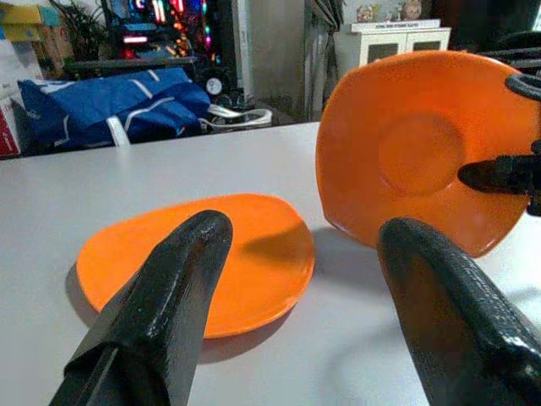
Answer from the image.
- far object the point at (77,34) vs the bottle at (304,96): not visible
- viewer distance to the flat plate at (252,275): 0.312 m
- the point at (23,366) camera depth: 0.241 m
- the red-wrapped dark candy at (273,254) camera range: not in this picture
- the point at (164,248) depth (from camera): 0.076 m
